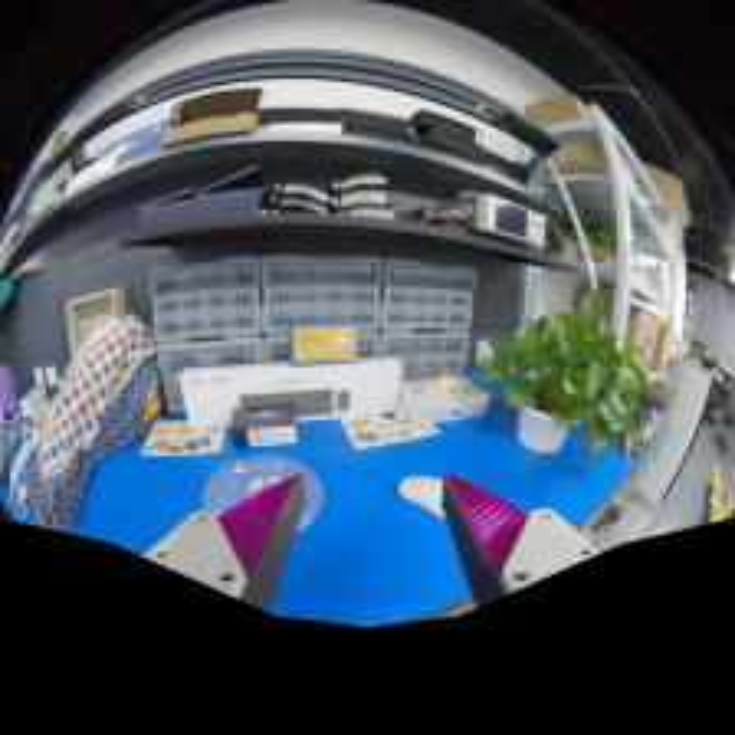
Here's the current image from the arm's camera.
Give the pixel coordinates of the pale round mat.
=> 251,483
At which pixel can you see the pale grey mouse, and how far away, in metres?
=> 421,493, 0.427m
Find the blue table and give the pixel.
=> 362,543
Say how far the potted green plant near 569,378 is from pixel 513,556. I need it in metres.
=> 0.528m
